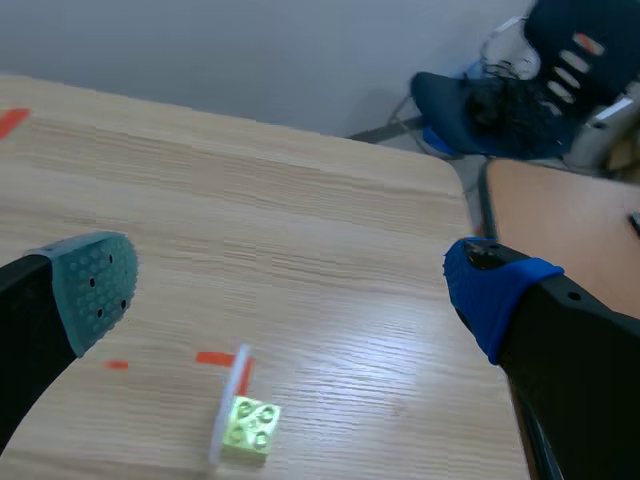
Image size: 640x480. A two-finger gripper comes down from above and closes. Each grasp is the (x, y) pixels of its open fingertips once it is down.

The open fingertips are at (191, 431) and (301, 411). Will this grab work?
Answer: Yes

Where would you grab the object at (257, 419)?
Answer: [[201, 422], [290, 427]]

